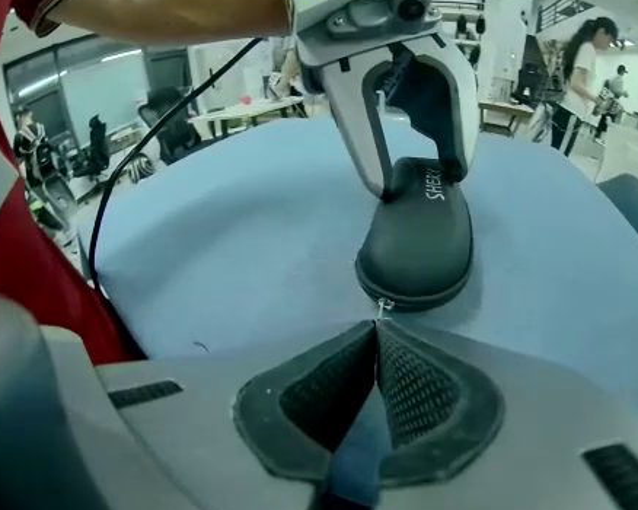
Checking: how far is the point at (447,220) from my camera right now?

Roughly 4.2 inches

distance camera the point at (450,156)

Roughly 4.8 inches

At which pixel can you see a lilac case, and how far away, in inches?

Not in frame

